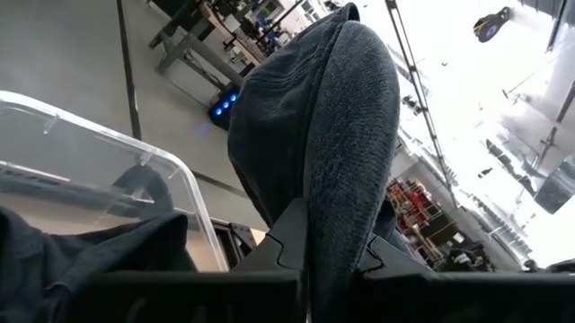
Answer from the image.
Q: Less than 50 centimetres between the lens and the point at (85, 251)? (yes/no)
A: yes
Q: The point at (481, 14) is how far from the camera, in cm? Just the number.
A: 293.7
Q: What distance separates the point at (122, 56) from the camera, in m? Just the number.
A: 2.725
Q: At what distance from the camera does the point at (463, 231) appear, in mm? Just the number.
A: 3838
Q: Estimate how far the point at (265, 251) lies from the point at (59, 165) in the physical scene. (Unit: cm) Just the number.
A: 27.4
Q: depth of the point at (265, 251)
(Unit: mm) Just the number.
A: 66
